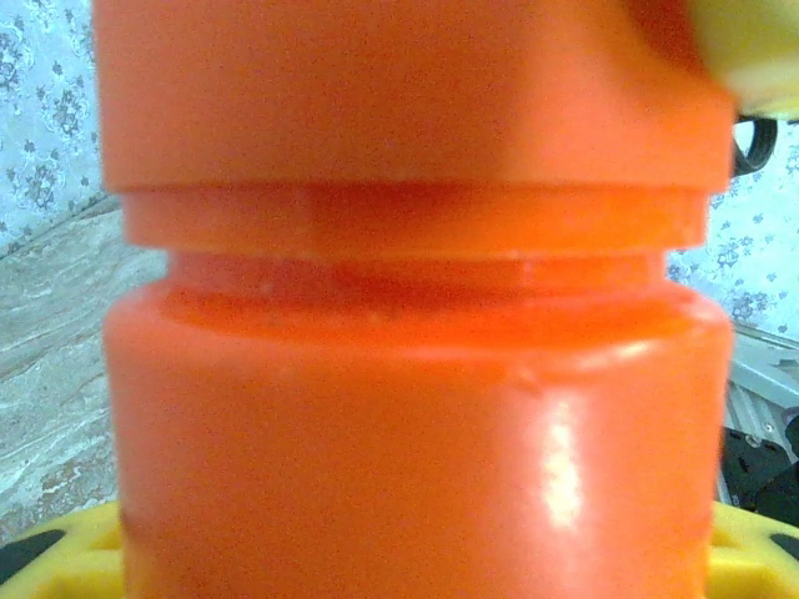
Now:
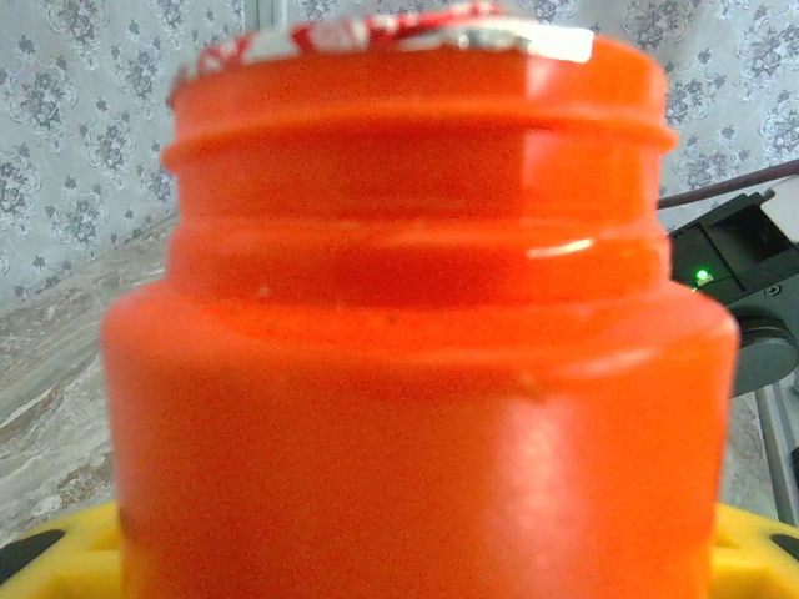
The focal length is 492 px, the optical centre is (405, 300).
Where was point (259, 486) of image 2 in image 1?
moved
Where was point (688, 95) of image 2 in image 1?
hidden
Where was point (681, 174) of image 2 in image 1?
hidden
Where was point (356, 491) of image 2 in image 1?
moved
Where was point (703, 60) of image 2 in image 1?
hidden
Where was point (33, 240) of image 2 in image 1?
out of view
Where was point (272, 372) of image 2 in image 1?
moved
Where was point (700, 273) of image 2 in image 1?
hidden
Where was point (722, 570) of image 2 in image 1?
moved
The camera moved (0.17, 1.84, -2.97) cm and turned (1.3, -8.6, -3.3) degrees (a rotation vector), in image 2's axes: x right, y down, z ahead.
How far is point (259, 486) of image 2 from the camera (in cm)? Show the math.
Match in image 1: it moved, so can't triangulate
Depth by eye ≈ 4.9 cm
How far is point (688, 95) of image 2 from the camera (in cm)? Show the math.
Match in image 1: hidden, so can't triangulate
Depth by eye ≈ 53.0 cm
